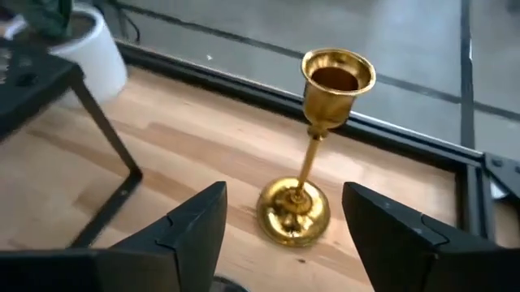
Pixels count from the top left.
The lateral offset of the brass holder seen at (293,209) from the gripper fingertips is 1.4 centimeters right.
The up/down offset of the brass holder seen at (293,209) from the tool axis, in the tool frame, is 7.5 centimeters down.
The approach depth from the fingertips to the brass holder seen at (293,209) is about 9.6 centimeters.
